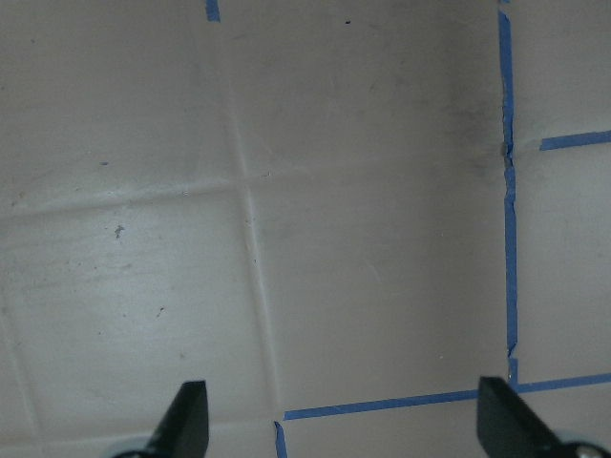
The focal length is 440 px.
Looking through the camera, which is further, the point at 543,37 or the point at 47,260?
the point at 47,260

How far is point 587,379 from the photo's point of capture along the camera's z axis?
41.1 centimetres

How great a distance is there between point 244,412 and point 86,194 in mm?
243

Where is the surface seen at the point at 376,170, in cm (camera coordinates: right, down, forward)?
(5.8, -5.0, 36.7)

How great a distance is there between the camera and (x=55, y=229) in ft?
1.23

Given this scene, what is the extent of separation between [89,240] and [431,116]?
30.4 cm

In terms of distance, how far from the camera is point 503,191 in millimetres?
371

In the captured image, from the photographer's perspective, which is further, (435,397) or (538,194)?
(435,397)

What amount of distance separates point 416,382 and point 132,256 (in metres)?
0.28

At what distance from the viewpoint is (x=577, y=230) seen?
0.38 meters

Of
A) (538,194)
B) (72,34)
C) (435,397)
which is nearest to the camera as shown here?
(72,34)

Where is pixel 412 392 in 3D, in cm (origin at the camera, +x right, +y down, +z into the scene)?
(9.9, 15.1, 41.3)

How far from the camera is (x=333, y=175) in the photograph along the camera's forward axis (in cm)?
36.8

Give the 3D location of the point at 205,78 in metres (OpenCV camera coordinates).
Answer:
(-0.080, -0.120, 0.350)

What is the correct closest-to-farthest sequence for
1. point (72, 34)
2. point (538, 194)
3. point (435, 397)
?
point (72, 34) < point (538, 194) < point (435, 397)

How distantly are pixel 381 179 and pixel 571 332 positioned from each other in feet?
0.74

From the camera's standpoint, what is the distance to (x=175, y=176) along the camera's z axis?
368 mm

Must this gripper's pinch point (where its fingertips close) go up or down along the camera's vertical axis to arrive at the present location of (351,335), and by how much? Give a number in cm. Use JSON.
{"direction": "down", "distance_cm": 3.7}

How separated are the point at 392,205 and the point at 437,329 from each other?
4.78 inches

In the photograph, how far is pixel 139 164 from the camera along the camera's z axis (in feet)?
1.20

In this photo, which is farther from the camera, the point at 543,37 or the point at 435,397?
the point at 435,397

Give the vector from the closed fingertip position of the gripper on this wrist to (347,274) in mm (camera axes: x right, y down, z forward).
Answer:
(24, -20, 225)

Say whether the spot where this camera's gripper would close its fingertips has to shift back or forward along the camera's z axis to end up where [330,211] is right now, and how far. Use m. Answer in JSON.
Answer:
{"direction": "forward", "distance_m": 0.214}

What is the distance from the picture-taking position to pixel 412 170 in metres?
0.37

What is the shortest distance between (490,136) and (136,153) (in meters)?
0.29

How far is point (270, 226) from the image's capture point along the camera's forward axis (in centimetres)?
37.7

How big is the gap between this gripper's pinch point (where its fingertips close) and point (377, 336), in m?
0.25
